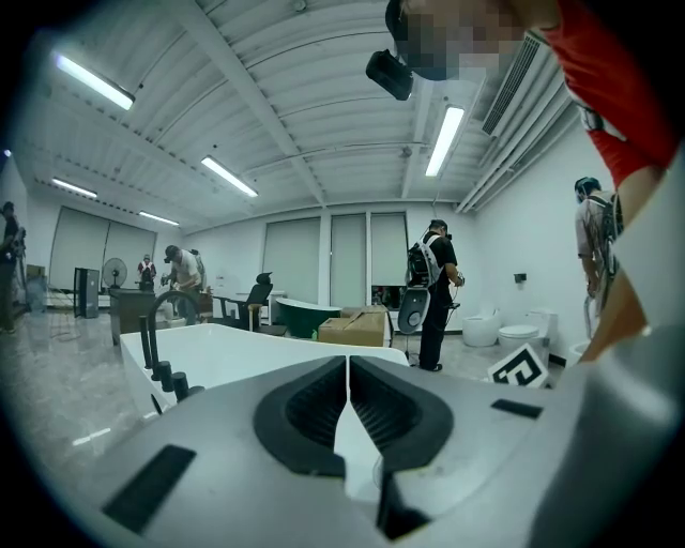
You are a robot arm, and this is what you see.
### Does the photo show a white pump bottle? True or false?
false

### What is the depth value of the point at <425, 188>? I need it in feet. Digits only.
9.3

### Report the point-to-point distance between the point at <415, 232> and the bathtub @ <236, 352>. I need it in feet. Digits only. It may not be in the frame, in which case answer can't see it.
11.2

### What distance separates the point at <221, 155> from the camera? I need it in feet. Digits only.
6.2

